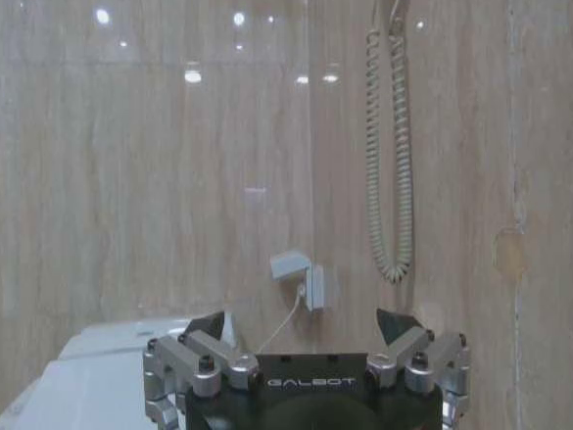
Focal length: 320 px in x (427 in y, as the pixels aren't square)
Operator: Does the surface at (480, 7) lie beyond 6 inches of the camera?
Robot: yes
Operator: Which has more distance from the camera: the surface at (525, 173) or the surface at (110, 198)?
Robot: The farther one is the surface at (110, 198).
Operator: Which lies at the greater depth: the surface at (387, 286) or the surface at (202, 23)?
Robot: That's the surface at (202, 23).
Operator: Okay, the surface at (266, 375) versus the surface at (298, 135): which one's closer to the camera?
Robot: That would be the surface at (266, 375).
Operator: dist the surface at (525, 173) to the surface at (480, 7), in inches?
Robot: Somewhere around 5.5 inches.
